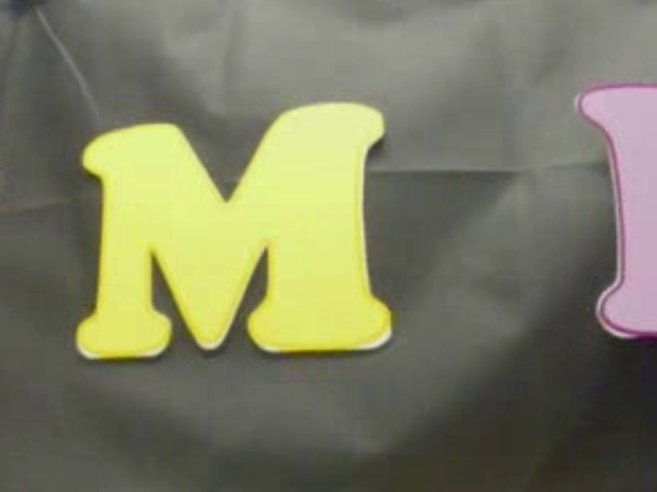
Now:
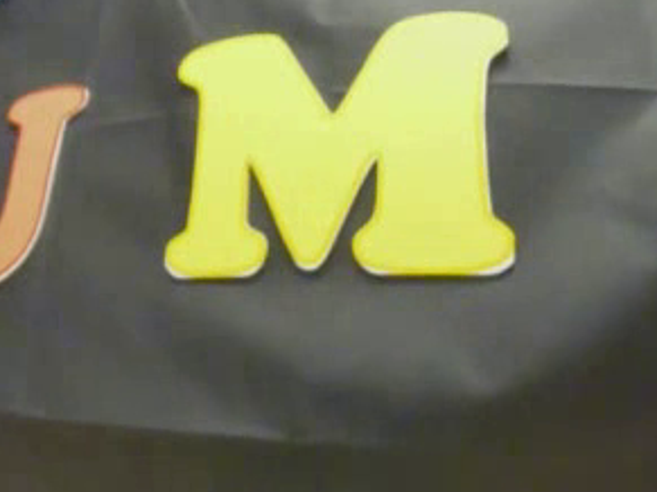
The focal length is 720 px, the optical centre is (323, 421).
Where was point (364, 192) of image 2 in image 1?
[257, 277]
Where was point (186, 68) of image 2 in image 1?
[89, 156]
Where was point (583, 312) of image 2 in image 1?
[451, 377]
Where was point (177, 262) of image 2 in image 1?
[88, 344]
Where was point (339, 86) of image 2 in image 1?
[232, 177]
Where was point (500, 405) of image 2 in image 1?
[382, 461]
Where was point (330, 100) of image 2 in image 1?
[224, 190]
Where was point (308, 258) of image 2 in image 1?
[208, 338]
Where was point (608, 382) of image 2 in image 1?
[475, 436]
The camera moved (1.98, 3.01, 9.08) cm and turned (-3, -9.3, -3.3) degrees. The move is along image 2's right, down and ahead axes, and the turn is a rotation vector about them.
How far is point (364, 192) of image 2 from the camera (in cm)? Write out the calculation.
Same point in image 1: (257, 277)
Lens distortion: too large to triangulate
Depth by eye ~ 65.1 cm
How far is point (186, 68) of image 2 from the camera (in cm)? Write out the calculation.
Same point in image 1: (89, 156)
Lens distortion: too large to triangulate
Depth by eye ~ 71.7 cm
